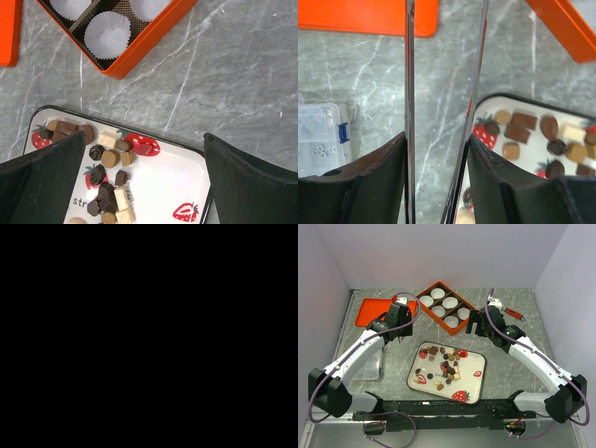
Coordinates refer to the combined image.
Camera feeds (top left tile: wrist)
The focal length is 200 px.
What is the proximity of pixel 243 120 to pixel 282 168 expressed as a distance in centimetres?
25.2

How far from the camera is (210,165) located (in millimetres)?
131

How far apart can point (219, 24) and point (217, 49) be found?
0.134 feet

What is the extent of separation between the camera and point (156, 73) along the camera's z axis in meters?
0.35

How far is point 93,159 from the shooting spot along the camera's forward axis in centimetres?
36.0

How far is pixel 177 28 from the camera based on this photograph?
0.34m

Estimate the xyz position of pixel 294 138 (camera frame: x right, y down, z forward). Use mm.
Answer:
(218, 39, 299)

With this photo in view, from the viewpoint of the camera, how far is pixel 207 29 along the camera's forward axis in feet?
1.09

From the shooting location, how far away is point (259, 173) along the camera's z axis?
7.4 cm

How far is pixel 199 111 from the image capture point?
33.2cm

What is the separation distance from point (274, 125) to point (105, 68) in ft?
0.92

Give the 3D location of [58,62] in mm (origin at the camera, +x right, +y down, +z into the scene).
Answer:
(-178, -97, 396)

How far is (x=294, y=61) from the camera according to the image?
30.0 cm

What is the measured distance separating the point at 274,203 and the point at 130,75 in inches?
12.62

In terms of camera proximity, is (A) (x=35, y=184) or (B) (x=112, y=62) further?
(B) (x=112, y=62)

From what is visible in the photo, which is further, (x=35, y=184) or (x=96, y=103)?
(x=96, y=103)

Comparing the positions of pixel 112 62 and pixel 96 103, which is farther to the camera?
pixel 96 103
